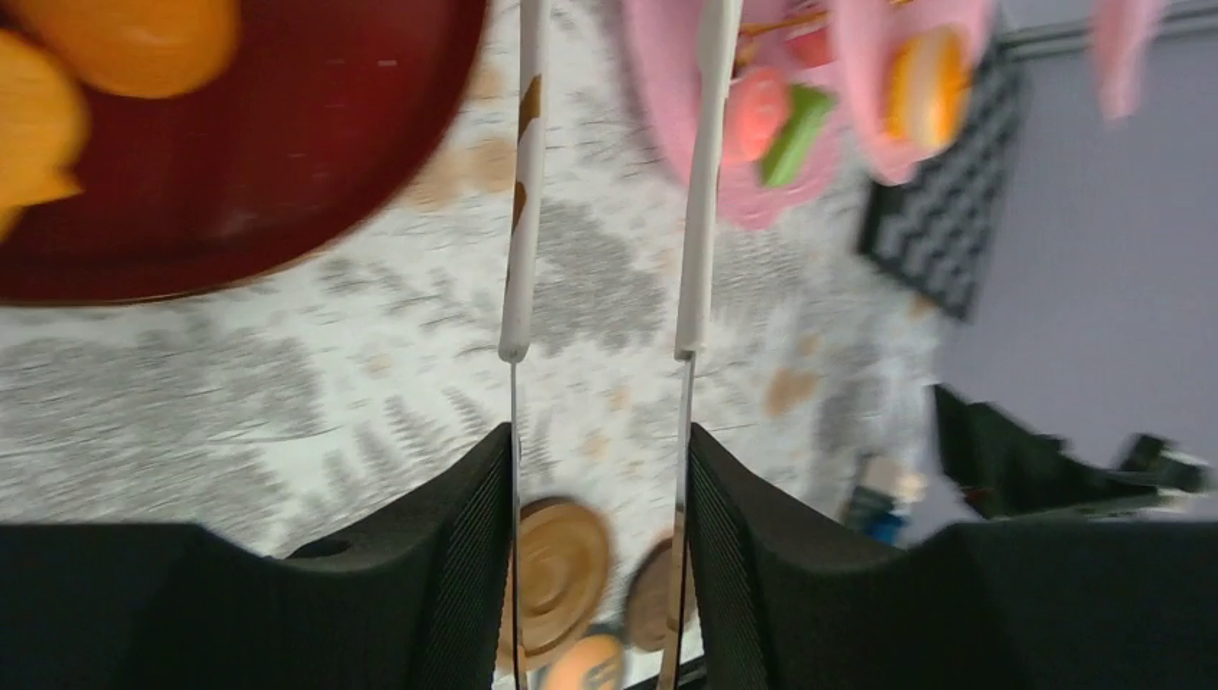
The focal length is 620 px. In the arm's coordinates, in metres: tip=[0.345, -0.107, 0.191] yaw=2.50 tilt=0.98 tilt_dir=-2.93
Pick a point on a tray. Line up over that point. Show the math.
Tray: at (230, 173)
Spot straight below the gripper: (325, 337)
Error right in the image ≈ -0.031 m
Error up in the image ≈ 0.069 m
Image right, in the arm's axes = (cos(yaw), sin(yaw)) = (cos(2.50), sin(2.50)) = (-0.801, 0.598)
Image up, in the arm's axes = (-sin(yaw), cos(yaw)) = (-0.598, -0.801)
Move = error right · image right + error up · image up = -0.031 · (-0.801, 0.598) + 0.069 · (-0.598, -0.801) = (-0.016, -0.074) m
Target = tip + move = (0.345, -0.107) + (-0.016, -0.074) = (0.329, -0.181) m
Distance to move = √((-0.016)² + (-0.074)²) = 0.076 m
Lined up to begin with (within 0.02 m)? 0.076 ≥ 0.02, so no
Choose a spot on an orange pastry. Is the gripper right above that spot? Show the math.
Orange pastry: at (43, 115)
Spot straight below the gripper: (325, 337)
Error right in the image ≈ -0.083 m
Error up in the image ≈ 0.081 m
Image right, in the arm's axes = (cos(yaw), sin(yaw)) = (cos(2.50), sin(2.50)) = (-0.801, 0.598)
Image up, in the arm's axes = (-sin(yaw), cos(yaw)) = (-0.598, -0.801)
Move = error right · image right + error up · image up = -0.083 · (-0.801, 0.598) + 0.081 · (-0.598, -0.801) = (0.018, -0.115) m
Target = tip + move = (0.345, -0.107) + (0.018, -0.115) = (0.363, -0.222) m
Distance to move = √(0.018² + (-0.115)²) = 0.116 m
Lined up (within 0.02 m)? 0.116 ≥ 0.02, so no
